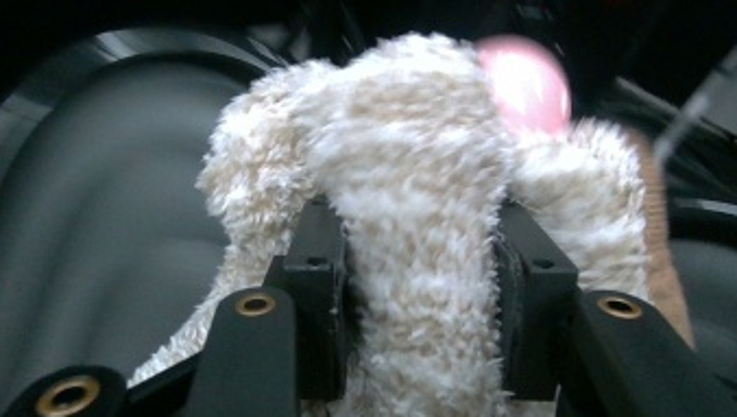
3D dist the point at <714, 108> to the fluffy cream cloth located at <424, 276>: 163 cm.
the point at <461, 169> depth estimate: 10 cm.
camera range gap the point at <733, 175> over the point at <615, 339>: 157 cm.
